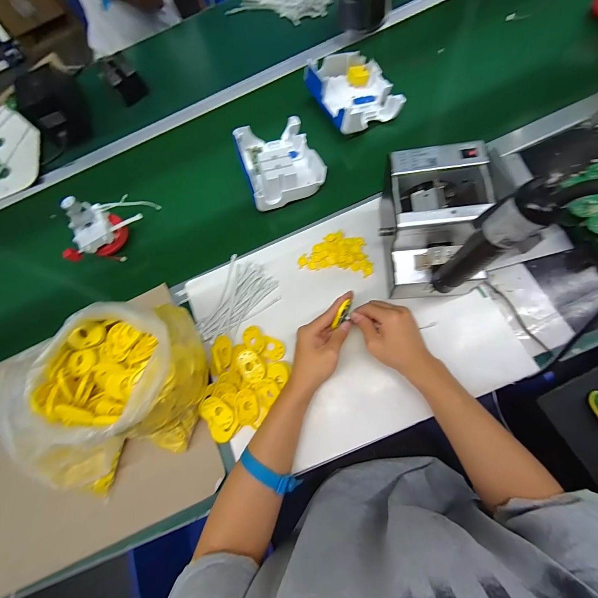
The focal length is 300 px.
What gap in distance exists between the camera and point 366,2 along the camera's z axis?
640mm

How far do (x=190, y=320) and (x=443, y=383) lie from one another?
41.3cm

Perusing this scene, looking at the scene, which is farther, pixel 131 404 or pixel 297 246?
pixel 297 246

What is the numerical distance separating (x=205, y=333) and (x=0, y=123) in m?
0.939

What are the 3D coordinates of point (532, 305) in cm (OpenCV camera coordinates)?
(36.7, 1.1, 46.6)

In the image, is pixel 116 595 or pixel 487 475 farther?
pixel 116 595

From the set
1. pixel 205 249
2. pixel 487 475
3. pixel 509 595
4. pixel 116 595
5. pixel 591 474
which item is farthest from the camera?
pixel 116 595

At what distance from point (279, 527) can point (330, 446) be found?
13.7 centimetres

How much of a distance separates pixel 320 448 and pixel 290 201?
0.445m

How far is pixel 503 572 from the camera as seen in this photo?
0.852 feet

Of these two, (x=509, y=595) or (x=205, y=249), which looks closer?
(x=509, y=595)

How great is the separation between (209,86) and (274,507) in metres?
1.328

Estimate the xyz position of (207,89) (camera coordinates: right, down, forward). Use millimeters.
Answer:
(-343, -788, 1115)

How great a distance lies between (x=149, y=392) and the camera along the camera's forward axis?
345 mm

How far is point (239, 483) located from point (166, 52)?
1302mm

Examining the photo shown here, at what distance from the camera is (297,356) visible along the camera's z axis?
44.6cm

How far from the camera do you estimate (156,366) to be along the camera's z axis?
1.147 ft

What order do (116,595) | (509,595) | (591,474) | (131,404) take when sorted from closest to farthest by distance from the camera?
(509,595)
(131,404)
(591,474)
(116,595)

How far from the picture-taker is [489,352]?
46.9cm

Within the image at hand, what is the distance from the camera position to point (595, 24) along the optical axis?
2.100 feet

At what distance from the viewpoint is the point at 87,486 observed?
462mm

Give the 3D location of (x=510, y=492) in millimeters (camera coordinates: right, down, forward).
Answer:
(259, 236, 362)

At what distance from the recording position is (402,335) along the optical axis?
1.361ft
